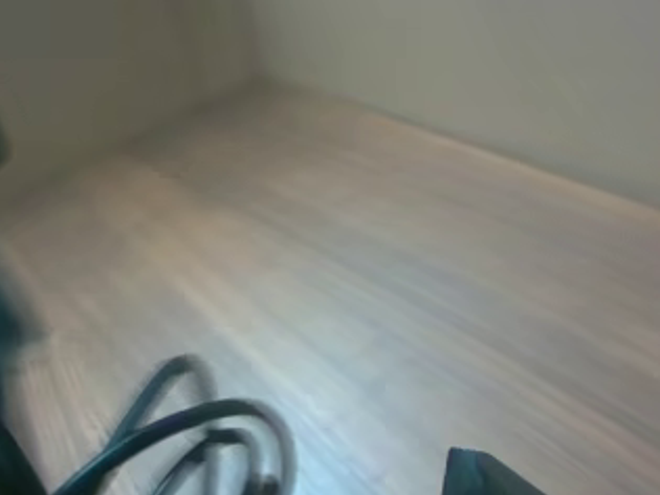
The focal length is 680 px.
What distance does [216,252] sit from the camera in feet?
2.410

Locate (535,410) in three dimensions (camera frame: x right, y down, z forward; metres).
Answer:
(0.142, 0.114, 0.502)

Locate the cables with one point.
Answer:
(218,422)

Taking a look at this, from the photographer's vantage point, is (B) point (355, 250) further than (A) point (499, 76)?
No

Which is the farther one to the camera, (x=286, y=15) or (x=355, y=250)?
(x=286, y=15)

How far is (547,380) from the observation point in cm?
52.1

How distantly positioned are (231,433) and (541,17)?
1.551 feet

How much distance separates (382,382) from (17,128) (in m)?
0.658

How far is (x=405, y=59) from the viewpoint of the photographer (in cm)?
83.5

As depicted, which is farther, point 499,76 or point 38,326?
point 499,76

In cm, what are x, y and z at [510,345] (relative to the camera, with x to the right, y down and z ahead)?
(13.9, 7.6, 55.6)

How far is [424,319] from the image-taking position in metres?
0.593

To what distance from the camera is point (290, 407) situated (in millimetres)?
539

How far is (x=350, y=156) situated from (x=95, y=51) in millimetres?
405

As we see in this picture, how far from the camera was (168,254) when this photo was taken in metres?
0.747

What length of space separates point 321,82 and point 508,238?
446 mm

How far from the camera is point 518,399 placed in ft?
1.675

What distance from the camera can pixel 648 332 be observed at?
1.780 ft
